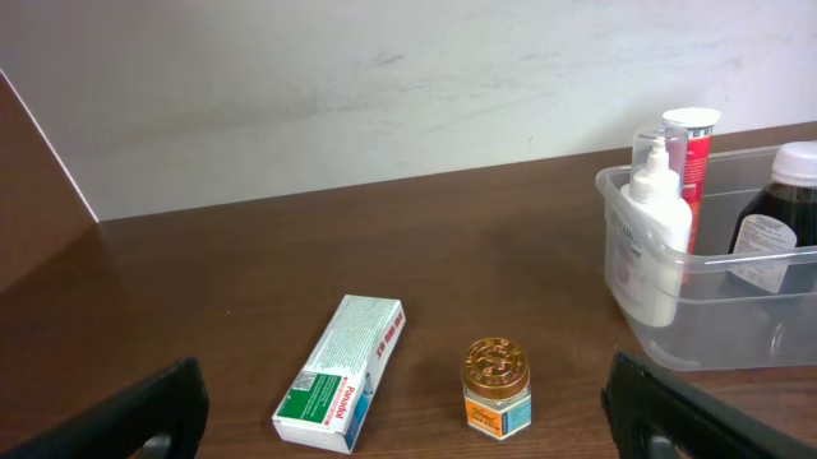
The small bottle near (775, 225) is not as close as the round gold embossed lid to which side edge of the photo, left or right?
left

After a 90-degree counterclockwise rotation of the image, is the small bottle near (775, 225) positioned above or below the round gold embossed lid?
above

